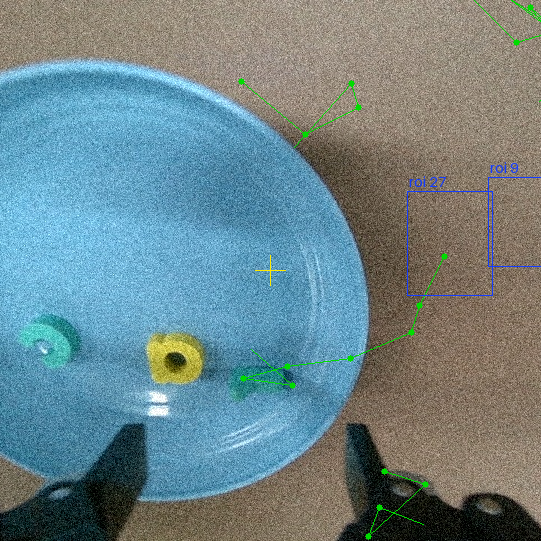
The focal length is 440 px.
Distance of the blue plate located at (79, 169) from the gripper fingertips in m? 0.124
